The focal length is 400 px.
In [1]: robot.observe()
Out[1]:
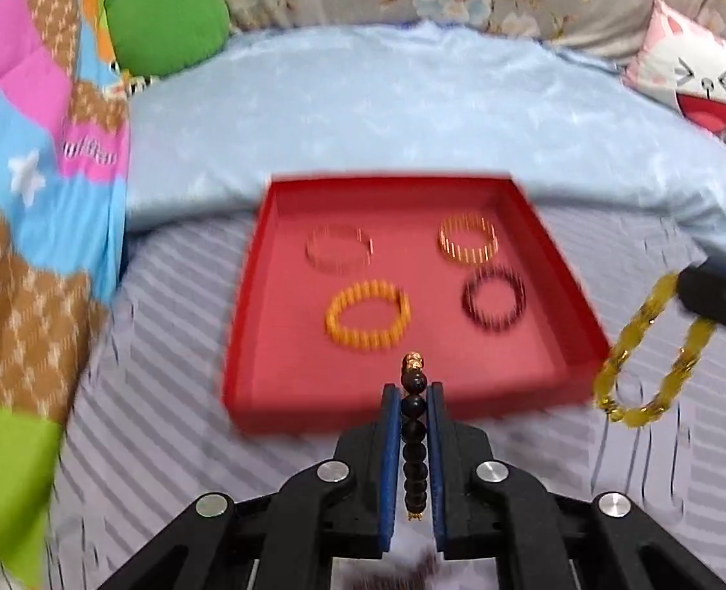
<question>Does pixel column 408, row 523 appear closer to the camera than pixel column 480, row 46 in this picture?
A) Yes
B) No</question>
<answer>A)</answer>
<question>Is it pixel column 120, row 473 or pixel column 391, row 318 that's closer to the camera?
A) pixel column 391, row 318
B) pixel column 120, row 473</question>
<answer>B)</answer>
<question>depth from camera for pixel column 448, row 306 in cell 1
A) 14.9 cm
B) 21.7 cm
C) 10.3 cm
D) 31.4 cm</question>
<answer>D)</answer>
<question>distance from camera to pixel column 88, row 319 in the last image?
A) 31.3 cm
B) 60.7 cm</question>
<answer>A)</answer>
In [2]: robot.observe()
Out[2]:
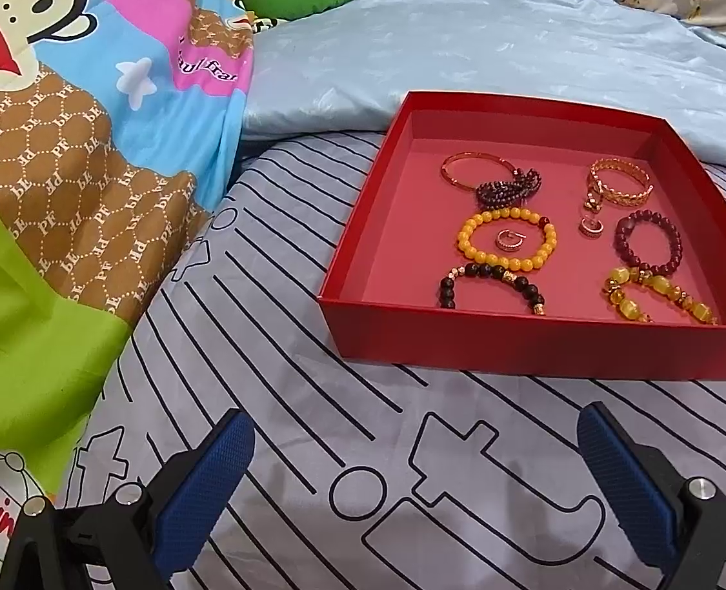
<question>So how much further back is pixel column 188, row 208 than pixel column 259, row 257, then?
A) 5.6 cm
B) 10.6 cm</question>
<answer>A)</answer>
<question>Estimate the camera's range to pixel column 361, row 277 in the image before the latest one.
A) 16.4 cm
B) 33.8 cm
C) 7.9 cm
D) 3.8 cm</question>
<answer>B)</answer>
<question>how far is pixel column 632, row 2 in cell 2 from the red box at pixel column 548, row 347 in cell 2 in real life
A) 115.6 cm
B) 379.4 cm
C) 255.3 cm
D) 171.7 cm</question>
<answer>A)</answer>
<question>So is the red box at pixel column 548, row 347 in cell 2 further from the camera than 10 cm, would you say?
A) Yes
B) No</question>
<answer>A)</answer>
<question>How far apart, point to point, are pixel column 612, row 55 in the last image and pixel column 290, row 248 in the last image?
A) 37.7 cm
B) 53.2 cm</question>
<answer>B)</answer>
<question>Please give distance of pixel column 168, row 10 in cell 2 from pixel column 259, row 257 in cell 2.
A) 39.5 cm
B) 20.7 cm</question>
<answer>A)</answer>
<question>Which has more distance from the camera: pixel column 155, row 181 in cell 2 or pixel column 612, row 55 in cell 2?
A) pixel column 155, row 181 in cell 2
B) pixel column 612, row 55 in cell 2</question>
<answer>B)</answer>
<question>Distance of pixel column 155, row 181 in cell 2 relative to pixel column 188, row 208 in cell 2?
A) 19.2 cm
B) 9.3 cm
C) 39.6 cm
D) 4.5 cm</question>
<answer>D)</answer>
